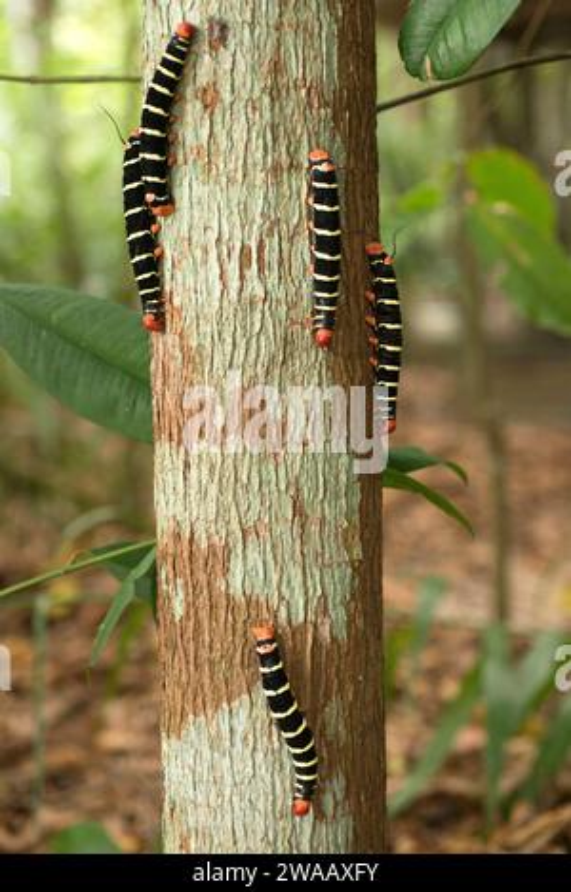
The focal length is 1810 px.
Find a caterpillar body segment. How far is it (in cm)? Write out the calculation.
Location: (324, 244)
Opposite edges: (322, 149), (326, 349)
Span in the image = sqrt((326 - 322)**2 + (349 - 149)**2) = 200 px
True span ~ 11.9 cm
Distance from the camera = focal length * true span / span in the image = 1810 * 11.9 / 200 = 107.7 cm
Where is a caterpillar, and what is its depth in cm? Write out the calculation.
Location: (141, 236)
Opposite edges: (130, 135), (155, 329)
Span in the image = sqrt((155 - 130)**2 + (329 - 135)**2) = 196 px
True span ~ 11.9 cm
Distance from the camera = focal length * true span / span in the image = 1810 * 11.9 / 196 = 109.9 cm
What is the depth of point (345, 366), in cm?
109.5
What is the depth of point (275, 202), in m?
1.073
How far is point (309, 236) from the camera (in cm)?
107.9
